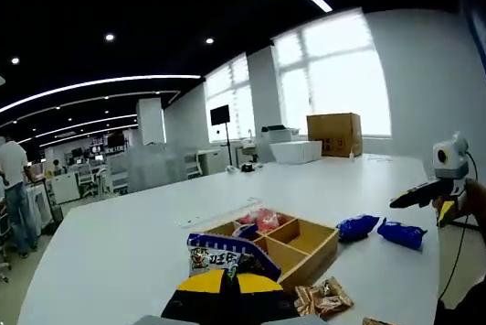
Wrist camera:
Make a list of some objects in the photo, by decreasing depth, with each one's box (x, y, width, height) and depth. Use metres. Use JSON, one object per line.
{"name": "office chair", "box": [77, 163, 19, 35], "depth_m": 4.212}
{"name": "black monitor on stand", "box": [210, 105, 23, 61], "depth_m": 3.806}
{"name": "office chair", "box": [185, 148, 17, 31], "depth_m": 3.417}
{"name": "office chair", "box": [95, 168, 15, 32], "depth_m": 2.712}
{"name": "office chair", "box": [105, 153, 23, 41], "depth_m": 2.641}
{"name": "white box", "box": [268, 128, 25, 16], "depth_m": 2.457}
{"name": "cardboard box", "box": [307, 113, 56, 44], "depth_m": 1.454}
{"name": "white box", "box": [270, 141, 52, 23], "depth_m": 1.341}
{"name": "red snack packet", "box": [237, 211, 20, 13], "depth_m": 0.399}
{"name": "red snack packet", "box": [256, 209, 24, 24], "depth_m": 0.392}
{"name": "cardboard box", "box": [204, 214, 135, 78], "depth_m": 0.332}
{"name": "brown snack packet", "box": [294, 277, 60, 42], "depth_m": 0.197}

